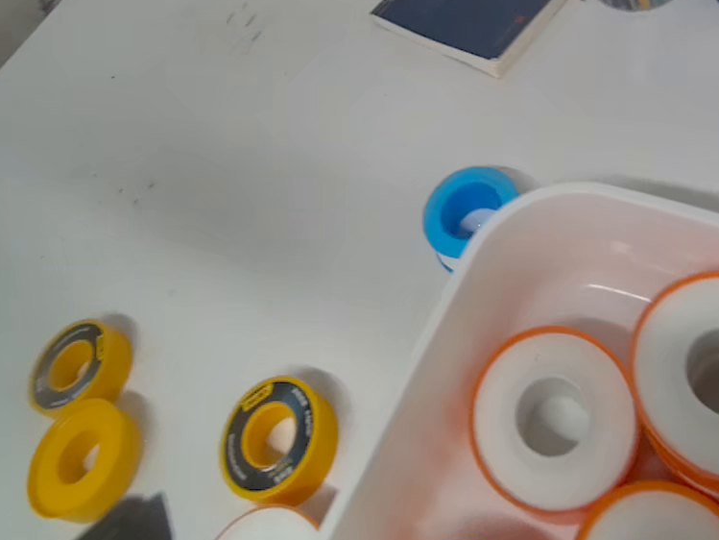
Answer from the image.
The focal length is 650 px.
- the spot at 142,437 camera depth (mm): 392
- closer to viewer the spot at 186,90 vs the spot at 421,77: spot at 421,77
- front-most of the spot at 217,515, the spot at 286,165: spot at 217,515
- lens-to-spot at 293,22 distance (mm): 520
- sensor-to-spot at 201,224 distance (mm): 452
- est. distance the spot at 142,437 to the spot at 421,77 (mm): 264
